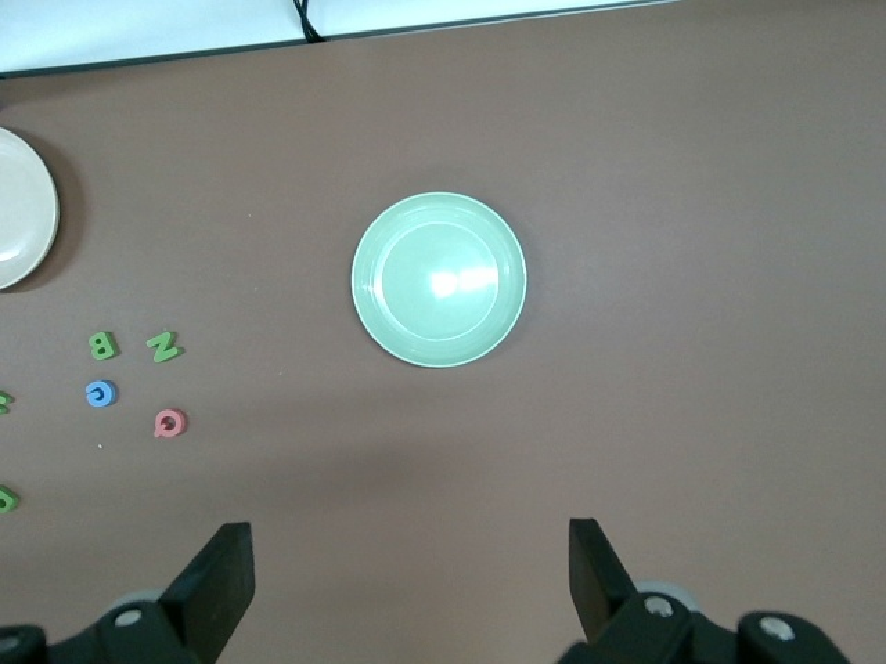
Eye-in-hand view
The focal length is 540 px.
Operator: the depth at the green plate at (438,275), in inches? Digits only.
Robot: 24.6
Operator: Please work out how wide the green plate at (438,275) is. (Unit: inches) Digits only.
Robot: 7.7
